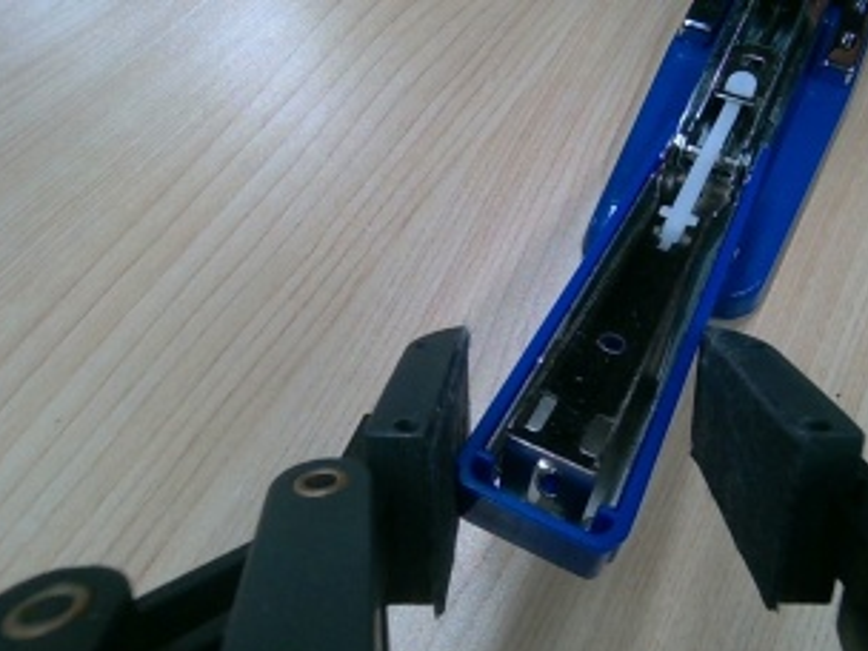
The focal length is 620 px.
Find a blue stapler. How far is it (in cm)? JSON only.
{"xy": [740, 112], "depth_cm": 15.6}
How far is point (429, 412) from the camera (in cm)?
7.4
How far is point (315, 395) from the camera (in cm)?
16.1
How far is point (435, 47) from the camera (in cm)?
21.6
